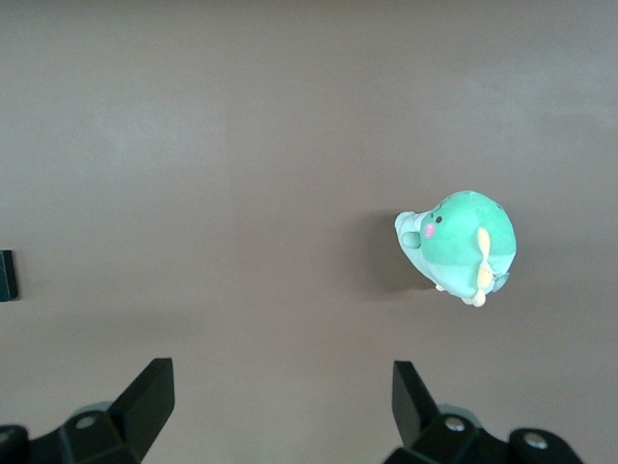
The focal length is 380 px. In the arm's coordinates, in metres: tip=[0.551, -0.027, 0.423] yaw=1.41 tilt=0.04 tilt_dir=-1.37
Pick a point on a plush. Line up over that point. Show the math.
Plush: pixel (460, 244)
Where the gripper would land: (312, 236)
Gap right in the picture ~ 0.166 m
Gap up in the picture ~ 0.014 m, after correcting for the viewing angle (in raw pixels, the point is below the landing spot)
Picture right, in the arm's axes = (cos(yaw), sin(yaw)) = (cos(1.41), sin(1.41)) = (0.160, 0.987)
Picture up, in the arm's axes = (-sin(yaw), cos(yaw)) = (-0.987, 0.160)
Move = gap right * picture right + gap up * picture up = 0.166 * (0.160, 0.987) + 0.014 * (-0.987, 0.160) = (0.013, 0.166) m
Target = tip + move = (0.551, -0.027) + (0.013, 0.166) = (0.564, 0.139) m
Distance to move = sqrt(0.013**2 + 0.166**2) = 0.167 m
Already lined up (within 0.02 m)? 0.167 >= 0.02, so no
